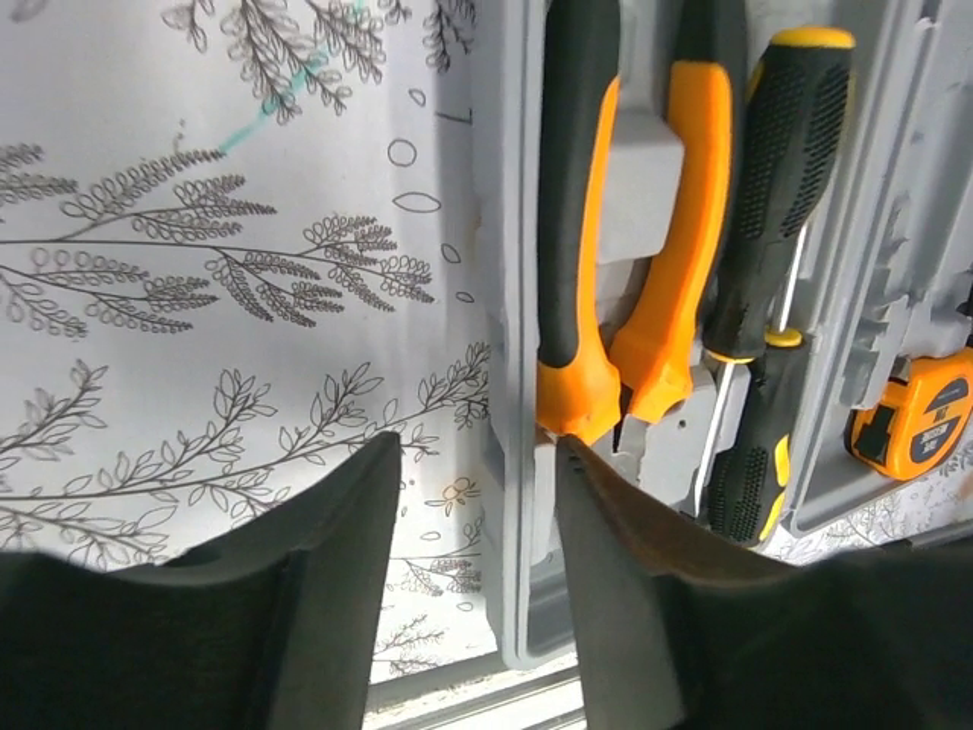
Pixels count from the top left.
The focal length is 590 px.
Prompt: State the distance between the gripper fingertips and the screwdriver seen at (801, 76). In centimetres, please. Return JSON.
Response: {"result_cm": 11.5}

